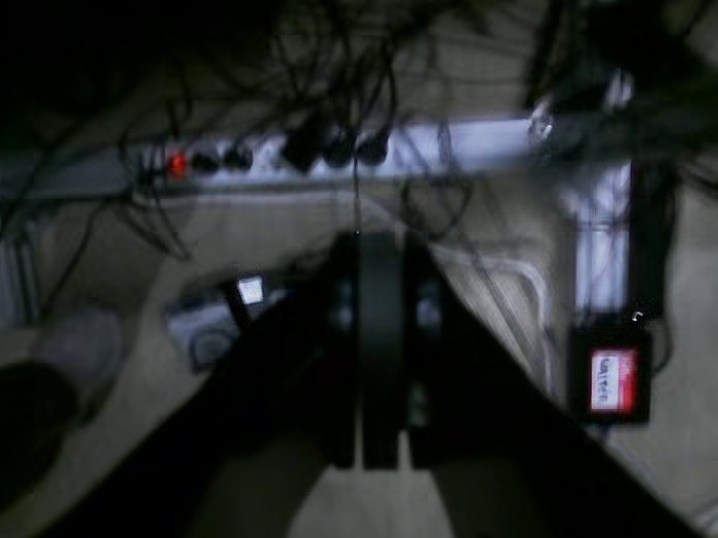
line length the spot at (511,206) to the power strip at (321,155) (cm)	24
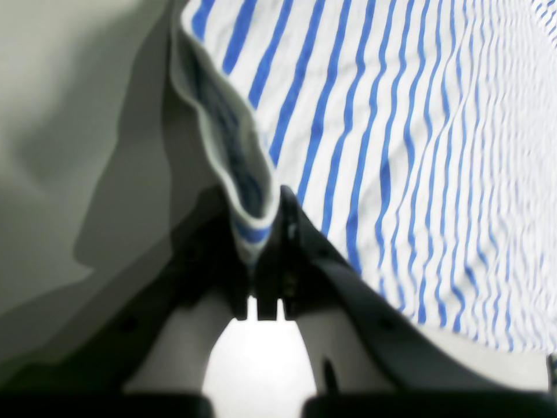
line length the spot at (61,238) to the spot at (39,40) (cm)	6
